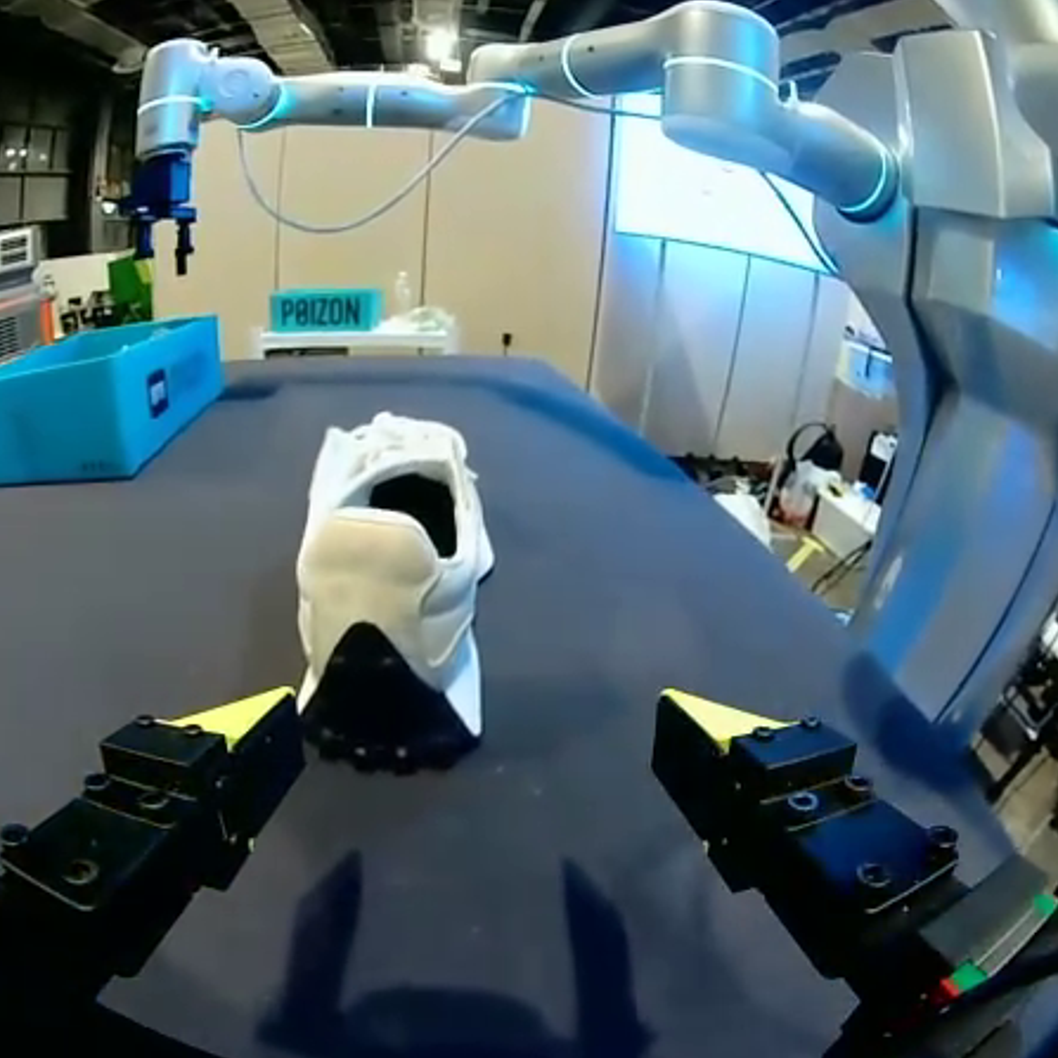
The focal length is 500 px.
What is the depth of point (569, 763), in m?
0.220
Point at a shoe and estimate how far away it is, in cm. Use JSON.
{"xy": [394, 576], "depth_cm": 17.9}
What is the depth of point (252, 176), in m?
1.887
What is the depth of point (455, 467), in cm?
26.1
